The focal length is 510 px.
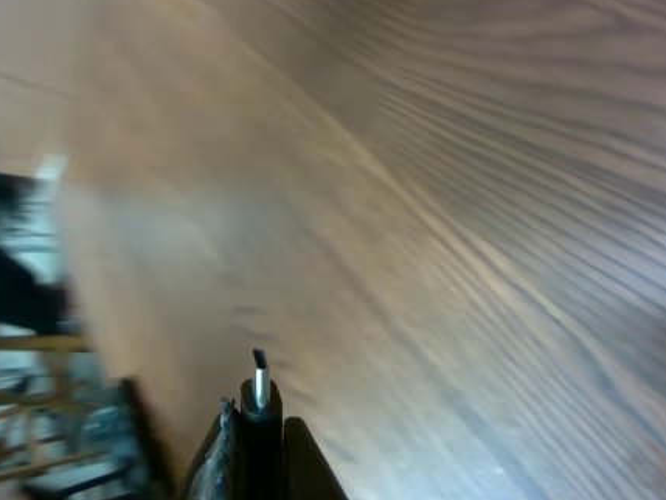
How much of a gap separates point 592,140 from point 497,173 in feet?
0.150

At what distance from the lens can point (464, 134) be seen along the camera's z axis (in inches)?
11.52

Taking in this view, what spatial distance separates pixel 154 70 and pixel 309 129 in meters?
0.272

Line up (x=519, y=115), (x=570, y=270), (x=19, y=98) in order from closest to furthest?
(x=570, y=270)
(x=519, y=115)
(x=19, y=98)

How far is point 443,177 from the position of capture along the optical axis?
0.301 meters

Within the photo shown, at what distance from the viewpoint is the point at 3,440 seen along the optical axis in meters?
2.213

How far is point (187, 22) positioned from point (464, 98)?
1.114ft

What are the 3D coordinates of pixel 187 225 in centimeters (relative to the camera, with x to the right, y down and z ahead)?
(-14.3, -2.4, 48.2)

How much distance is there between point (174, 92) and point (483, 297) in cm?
38.9

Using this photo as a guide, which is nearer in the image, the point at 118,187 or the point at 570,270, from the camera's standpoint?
the point at 570,270

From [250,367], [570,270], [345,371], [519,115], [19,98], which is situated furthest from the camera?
[19,98]

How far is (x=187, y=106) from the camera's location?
0.496 m

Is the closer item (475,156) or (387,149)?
(475,156)

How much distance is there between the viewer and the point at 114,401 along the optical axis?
20.57 inches

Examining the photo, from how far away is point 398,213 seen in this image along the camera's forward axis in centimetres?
32.0

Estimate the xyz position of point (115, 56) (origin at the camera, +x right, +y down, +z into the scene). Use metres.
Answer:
(-0.278, -0.248, 0.620)

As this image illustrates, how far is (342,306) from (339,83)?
156 millimetres

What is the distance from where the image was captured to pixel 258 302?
0.405 meters

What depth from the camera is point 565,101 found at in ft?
0.850

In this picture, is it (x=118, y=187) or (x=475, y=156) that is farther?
(x=118, y=187)

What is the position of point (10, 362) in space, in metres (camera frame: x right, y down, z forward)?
(-1.644, 0.574, 2.386)

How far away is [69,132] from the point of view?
719 millimetres

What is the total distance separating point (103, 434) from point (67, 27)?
0.550m
